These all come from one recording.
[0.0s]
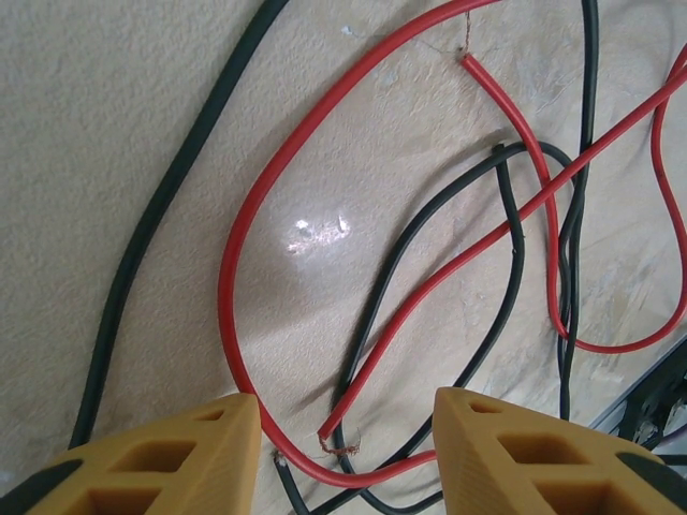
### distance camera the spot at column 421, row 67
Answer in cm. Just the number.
9.9

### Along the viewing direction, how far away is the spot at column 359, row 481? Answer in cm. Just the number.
12.8

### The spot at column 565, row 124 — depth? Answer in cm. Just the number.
14.0

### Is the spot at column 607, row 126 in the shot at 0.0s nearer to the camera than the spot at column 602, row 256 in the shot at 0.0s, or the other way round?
spot at column 607, row 126 in the shot at 0.0s

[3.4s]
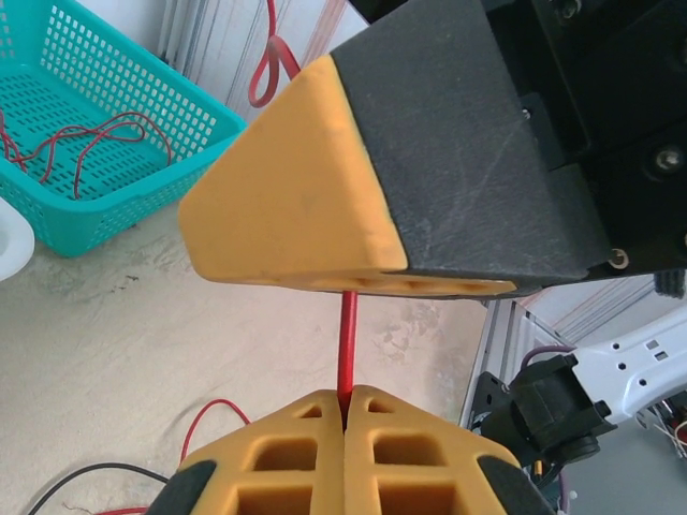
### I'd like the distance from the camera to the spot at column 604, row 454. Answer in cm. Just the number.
57.3

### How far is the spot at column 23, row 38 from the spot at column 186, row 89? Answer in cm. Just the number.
23.1

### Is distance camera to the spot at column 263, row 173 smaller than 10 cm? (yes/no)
yes

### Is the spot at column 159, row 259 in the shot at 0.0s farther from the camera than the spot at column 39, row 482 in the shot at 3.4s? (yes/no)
no

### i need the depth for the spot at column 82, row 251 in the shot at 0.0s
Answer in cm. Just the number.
7.3

